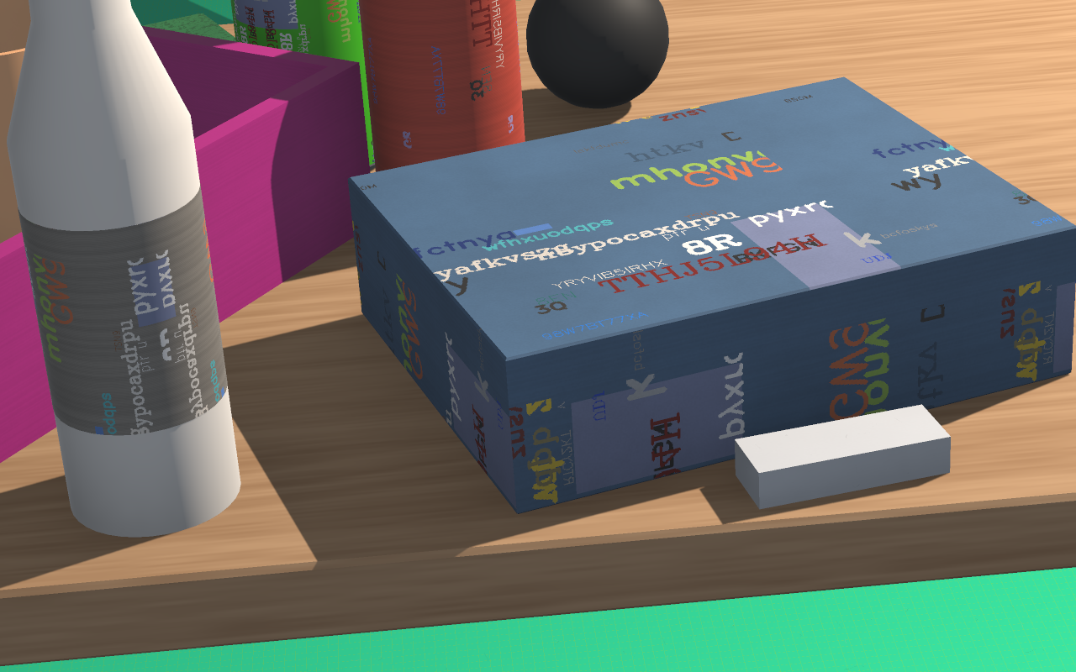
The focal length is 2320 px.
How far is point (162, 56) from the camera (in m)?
1.036
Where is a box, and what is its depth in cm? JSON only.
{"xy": [705, 285], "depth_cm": 80.6}
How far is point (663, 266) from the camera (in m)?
0.822
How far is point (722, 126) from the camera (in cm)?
93.7
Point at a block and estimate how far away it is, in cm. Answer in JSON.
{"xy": [841, 456], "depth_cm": 78.7}
